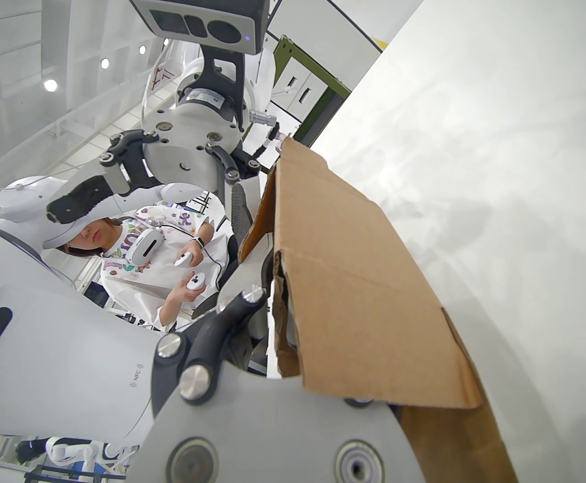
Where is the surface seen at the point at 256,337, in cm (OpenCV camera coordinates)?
(-1.2, 4.0, 8.2)

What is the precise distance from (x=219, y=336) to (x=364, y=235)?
0.079 m

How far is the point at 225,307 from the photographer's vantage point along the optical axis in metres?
0.081

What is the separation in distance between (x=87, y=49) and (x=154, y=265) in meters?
5.498

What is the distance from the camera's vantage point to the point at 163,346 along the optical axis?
0.064 metres

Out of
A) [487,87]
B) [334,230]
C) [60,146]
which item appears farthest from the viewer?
[60,146]

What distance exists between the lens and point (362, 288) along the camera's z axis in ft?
0.266

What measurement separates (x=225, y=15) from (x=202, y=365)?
0.473 feet

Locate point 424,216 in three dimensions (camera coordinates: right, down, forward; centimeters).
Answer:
(14.7, -1.6, 23.1)

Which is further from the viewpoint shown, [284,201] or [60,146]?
[60,146]

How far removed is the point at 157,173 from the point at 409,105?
0.338 m

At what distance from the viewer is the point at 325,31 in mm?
1110

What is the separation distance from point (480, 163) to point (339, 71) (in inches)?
51.06

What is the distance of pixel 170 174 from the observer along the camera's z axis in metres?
0.172

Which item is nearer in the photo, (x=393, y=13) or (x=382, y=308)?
(x=382, y=308)

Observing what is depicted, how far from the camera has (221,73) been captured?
0.589 ft

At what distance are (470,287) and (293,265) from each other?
18.0 cm

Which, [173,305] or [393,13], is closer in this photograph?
[173,305]

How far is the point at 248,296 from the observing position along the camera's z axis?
0.082 metres

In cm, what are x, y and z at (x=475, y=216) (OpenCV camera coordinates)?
(16.7, -1.3, 18.5)

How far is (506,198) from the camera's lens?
168 mm

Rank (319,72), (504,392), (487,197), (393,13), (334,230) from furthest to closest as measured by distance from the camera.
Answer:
(393,13), (319,72), (487,197), (504,392), (334,230)

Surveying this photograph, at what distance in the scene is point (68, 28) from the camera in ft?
9.995
